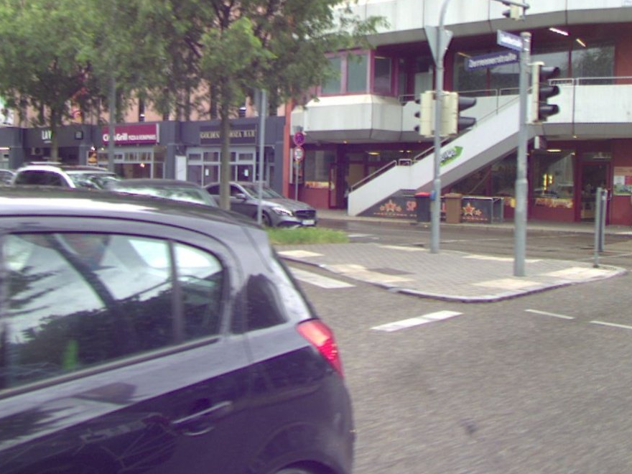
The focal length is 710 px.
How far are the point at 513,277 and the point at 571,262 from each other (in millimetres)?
2566

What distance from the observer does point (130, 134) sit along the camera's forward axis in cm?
3984

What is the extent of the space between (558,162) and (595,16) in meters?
11.8

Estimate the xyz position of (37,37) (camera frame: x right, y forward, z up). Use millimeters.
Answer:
(-7806, 18920, 5372)

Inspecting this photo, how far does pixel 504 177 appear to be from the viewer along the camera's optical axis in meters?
29.8

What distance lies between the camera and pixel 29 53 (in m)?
18.2

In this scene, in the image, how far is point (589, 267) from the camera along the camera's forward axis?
40.6 feet

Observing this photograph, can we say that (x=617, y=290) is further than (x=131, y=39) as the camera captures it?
No

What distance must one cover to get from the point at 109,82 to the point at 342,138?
14.4 metres

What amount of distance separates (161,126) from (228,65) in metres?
25.0

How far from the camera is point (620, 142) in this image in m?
26.8

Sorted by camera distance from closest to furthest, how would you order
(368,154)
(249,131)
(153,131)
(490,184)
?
(490,184) → (368,154) → (249,131) → (153,131)

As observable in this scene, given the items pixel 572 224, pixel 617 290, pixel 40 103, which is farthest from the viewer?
pixel 572 224

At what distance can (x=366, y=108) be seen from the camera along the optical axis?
2896 centimetres

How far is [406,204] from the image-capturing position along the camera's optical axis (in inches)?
1119

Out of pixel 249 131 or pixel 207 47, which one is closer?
pixel 207 47

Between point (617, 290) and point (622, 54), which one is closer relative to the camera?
point (617, 290)

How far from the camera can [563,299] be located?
369 inches

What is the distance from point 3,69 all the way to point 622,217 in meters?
21.7

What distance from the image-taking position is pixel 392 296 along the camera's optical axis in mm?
9408

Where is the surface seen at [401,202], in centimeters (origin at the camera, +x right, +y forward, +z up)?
(326, 2843, 134)

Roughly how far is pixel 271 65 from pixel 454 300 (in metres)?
8.67

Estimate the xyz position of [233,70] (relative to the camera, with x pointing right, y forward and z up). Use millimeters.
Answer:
(-1719, 14457, 3315)
